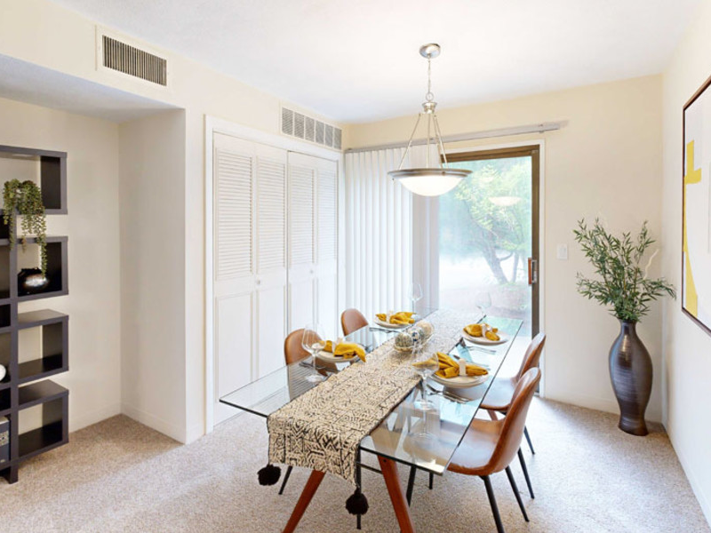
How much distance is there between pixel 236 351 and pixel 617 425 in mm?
2925

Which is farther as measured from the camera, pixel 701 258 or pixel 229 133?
pixel 229 133

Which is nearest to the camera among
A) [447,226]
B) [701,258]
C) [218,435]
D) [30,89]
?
[701,258]

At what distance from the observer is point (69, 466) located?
2523 millimetres

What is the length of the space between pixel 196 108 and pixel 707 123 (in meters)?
2.92

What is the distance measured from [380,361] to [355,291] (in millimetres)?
2172

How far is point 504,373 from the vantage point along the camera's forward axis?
3.38m

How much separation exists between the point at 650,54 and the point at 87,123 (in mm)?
3931

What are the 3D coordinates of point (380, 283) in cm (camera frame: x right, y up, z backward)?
(27, -18, -405)

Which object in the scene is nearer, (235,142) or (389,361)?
(389,361)

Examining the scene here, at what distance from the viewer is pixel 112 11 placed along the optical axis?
212 centimetres

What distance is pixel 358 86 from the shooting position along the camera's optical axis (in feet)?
10.3

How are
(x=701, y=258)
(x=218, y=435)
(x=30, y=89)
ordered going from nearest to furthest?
(x=701, y=258), (x=30, y=89), (x=218, y=435)

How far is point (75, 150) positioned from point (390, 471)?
3013mm

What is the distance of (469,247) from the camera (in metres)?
3.70

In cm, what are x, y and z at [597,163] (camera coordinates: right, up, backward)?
(192, 82, -305)

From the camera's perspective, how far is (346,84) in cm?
310

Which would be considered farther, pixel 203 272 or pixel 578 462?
pixel 203 272

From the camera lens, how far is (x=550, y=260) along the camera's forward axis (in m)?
3.27

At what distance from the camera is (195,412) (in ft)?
9.35

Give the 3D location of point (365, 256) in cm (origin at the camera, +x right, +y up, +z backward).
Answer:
(11, 11, -415)

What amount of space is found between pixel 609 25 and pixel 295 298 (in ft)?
9.89

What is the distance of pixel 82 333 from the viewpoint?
3031mm
